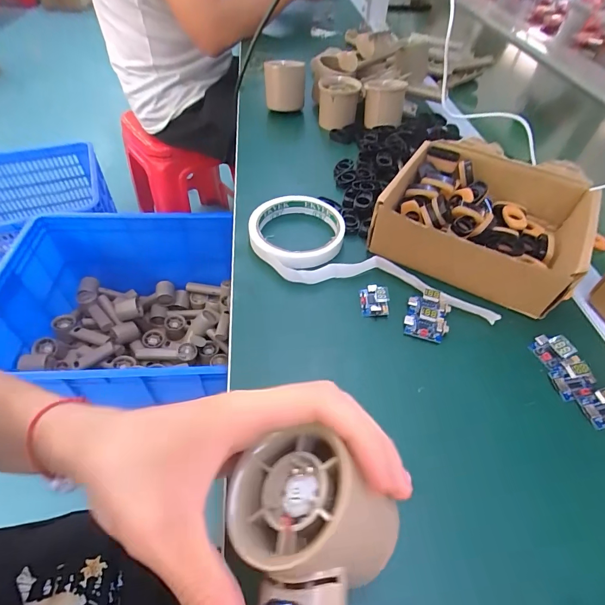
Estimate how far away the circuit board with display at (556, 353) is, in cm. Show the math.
Endpoints: (536, 356), (568, 339)
True span: about 2.8 cm
Apparent span = sqrt((568 - 536)^2 + (356 - 339)^2) = 36 px
Focal length: about 370 px
Depth = focal length * true span / apparent span = 370 * 2.8 / 36 = 28.8 cm
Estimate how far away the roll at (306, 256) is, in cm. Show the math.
Endpoints: (248, 231), (345, 231)
True span: about 9.4 cm
Apparent span = 345 - 248 = 97 px
Depth = focal length * true span / apparent span = 370 * 9.4 / 97 = 35.9 cm
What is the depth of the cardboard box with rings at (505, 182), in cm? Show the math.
Endpoints: (389, 183), (590, 264)
True span: about 20.3 cm
Apparent span = sqrt((590 - 389)^2 + (264 - 183)^2) = 217 px
Depth = focal length * true span / apparent span = 370 * 20.3 / 217 = 34.6 cm
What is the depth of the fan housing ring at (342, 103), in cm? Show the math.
Endpoints: (339, 75), (339, 129)
True span: about 7.6 cm
Apparent span = 129 - 75 = 54 px
Depth = focal length * true span / apparent span = 370 * 7.6 / 54 = 52.1 cm
